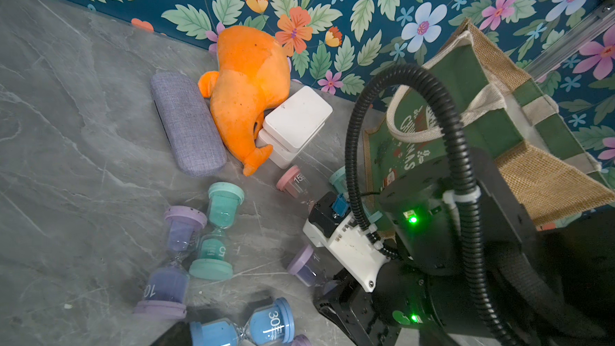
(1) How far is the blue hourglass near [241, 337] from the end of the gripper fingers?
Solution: 180 millimetres
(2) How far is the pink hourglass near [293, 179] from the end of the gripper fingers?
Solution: 267 millimetres
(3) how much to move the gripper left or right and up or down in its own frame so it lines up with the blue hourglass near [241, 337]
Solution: 69 millimetres left and 138 millimetres down
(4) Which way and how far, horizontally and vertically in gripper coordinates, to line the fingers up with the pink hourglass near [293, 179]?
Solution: 24 millimetres left and 43 millimetres down
